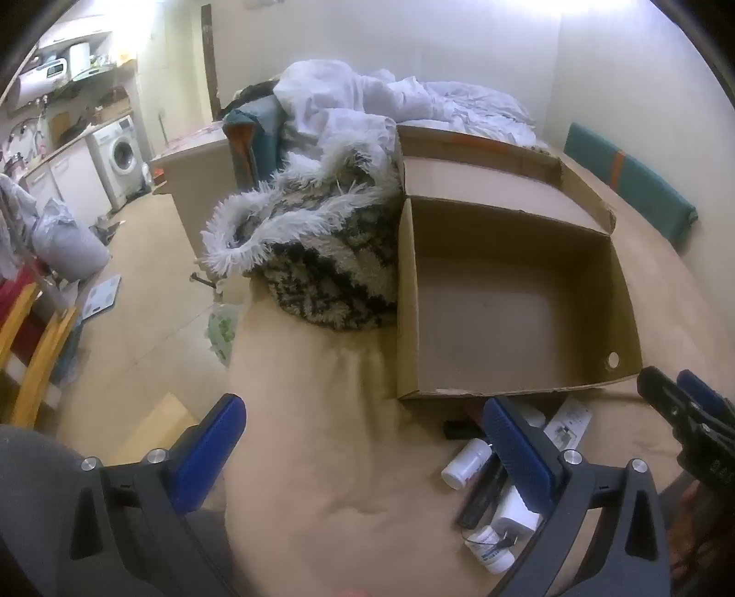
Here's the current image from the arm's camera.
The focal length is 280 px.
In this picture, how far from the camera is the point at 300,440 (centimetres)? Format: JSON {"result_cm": 24.5}
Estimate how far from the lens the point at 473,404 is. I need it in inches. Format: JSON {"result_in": 10.3}
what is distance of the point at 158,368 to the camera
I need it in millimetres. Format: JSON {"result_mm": 789}
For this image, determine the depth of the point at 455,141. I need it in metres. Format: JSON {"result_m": 0.355}
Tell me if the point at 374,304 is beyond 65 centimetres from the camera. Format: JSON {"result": false}
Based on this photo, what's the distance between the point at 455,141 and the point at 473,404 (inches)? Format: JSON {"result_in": 14.4}
